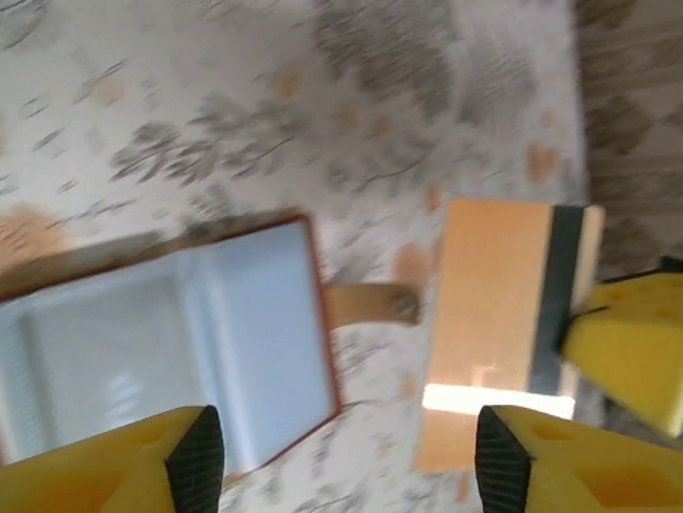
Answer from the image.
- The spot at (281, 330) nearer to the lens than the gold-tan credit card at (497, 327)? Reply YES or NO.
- NO
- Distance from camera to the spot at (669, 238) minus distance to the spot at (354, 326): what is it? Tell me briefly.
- That's about 30.8 centimetres.
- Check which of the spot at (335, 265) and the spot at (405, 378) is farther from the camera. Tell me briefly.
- Probably the spot at (405, 378).
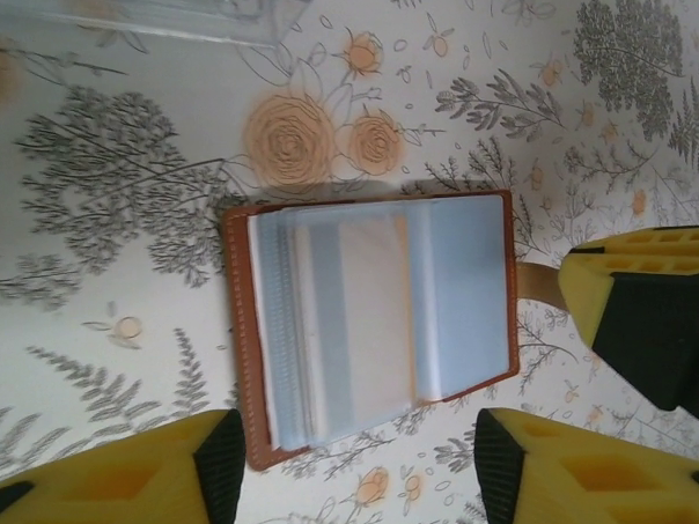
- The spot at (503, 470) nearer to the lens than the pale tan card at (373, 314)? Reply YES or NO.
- YES
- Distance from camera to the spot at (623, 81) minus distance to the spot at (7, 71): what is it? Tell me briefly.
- That's about 18.5 centimetres.
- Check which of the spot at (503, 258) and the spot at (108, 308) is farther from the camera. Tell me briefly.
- Probably the spot at (503, 258).
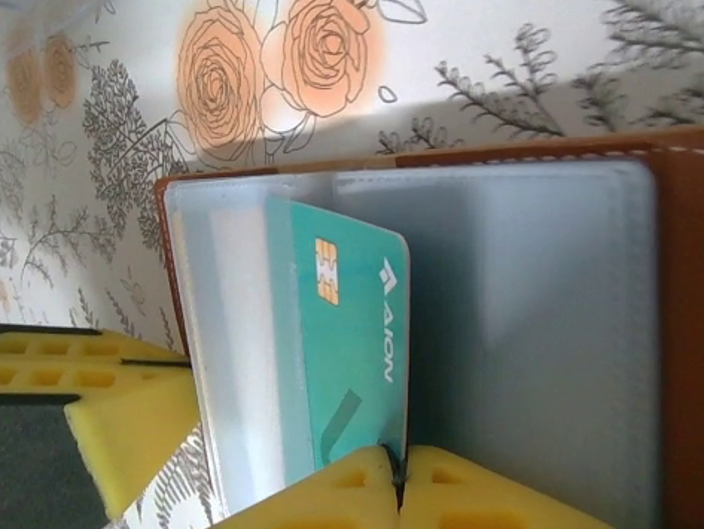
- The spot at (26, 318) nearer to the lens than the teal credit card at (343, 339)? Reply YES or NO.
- NO
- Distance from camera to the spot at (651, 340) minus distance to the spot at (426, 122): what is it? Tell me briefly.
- That's about -3.5 centimetres.
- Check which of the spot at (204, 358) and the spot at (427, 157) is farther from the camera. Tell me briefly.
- Probably the spot at (204, 358).
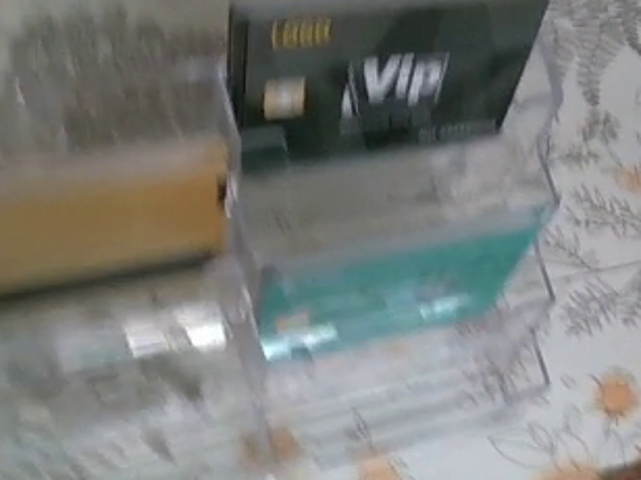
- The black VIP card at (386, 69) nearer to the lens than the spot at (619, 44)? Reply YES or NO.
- YES
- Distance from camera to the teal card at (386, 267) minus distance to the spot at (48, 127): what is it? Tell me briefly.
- That's about -7.7 centimetres.
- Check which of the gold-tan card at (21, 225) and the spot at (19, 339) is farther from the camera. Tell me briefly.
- Probably the spot at (19, 339).
